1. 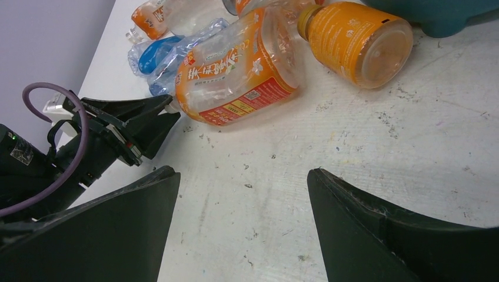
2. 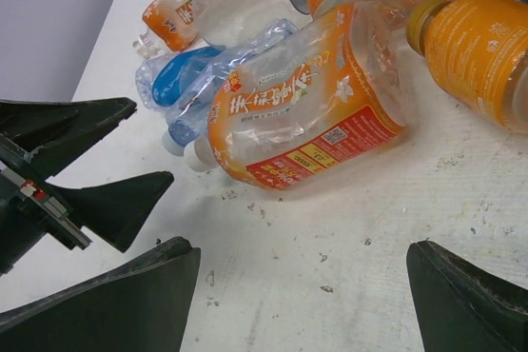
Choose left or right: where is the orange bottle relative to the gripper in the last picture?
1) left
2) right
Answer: 2) right
